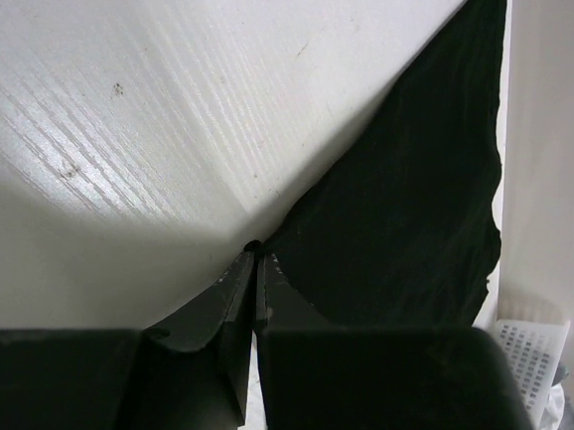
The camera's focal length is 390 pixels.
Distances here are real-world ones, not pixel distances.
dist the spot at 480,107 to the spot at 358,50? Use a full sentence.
The straight-line distance between the spot at 480,107 and the spot at 358,50 is 0.191 meters.

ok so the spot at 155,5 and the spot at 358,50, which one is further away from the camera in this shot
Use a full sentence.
Of the spot at 155,5 and the spot at 358,50, the more remote from the camera is the spot at 358,50.

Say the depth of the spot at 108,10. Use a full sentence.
The image puts the spot at 108,10 at a depth of 0.093 meters.

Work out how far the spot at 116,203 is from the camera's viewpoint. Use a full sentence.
The distance from the camera to the spot at 116,203 is 0.105 meters.

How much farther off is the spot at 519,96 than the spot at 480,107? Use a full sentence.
The camera's distance to the spot at 519,96 is greater than its distance to the spot at 480,107 by 0.110 meters.

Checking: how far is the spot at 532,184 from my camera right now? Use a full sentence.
The spot at 532,184 has a depth from the camera of 0.515 meters.

